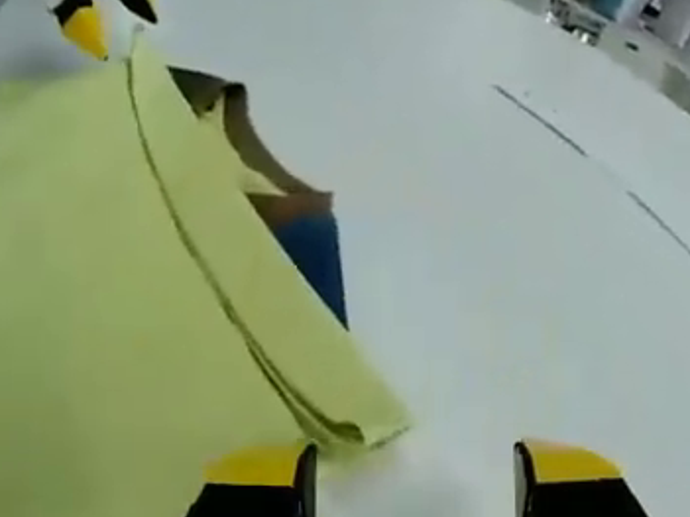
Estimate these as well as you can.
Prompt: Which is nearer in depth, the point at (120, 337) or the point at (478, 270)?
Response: The point at (120, 337)

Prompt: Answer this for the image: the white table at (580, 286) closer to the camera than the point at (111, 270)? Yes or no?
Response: No

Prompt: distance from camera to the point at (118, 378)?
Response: 13.4 cm

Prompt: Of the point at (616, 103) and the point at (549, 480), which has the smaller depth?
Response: The point at (549, 480)

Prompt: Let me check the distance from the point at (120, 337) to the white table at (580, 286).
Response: 22.9 cm

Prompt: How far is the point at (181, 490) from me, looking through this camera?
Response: 11.1 cm

